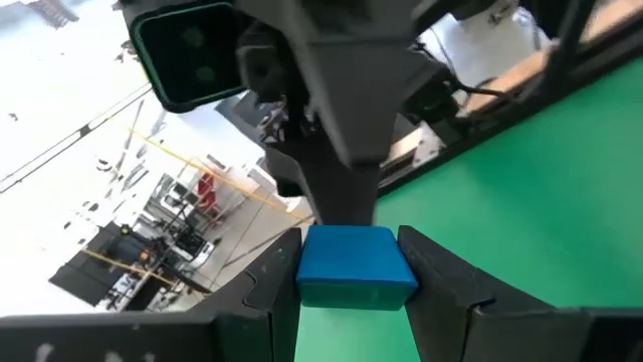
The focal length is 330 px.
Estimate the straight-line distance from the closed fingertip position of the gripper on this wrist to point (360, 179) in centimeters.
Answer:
3.8

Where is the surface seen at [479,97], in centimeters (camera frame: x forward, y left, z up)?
(51.4, -24.8, 13.8)

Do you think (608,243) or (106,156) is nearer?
(608,243)

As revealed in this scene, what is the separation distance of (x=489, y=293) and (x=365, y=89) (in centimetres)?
5.6

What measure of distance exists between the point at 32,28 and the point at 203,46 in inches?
168.59

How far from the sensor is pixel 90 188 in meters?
3.664

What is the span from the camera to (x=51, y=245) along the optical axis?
10.909 ft

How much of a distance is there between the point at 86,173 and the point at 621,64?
14.666 feet

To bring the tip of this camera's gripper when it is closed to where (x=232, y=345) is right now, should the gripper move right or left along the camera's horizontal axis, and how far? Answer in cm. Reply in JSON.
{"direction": "left", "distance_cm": 2.1}

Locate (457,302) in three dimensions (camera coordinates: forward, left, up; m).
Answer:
(0.064, -0.026, -0.023)

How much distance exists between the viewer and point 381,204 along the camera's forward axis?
0.609 m

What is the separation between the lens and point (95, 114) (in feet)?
11.986

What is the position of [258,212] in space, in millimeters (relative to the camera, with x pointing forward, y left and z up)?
(4526, 906, -395)

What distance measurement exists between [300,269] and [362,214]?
5.0 cm

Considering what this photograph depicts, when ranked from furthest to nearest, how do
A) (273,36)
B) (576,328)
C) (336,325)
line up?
(336,325) → (273,36) → (576,328)

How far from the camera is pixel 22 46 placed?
3.096 metres

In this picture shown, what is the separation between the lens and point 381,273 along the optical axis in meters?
0.083

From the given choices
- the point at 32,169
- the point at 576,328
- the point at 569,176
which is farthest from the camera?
the point at 32,169

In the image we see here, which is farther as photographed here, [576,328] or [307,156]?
[307,156]

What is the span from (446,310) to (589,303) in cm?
24.5

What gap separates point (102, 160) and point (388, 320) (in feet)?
14.091

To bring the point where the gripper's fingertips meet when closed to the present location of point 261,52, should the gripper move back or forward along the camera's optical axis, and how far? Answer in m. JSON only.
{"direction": "forward", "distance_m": 0.037}

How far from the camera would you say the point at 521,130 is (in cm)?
42.6

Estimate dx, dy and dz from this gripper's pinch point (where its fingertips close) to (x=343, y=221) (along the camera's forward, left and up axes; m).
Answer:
(0.017, 0.003, 0.004)

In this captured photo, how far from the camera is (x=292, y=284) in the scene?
70 millimetres

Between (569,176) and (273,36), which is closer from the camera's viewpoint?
(273,36)

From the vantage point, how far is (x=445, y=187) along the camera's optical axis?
47.9 cm
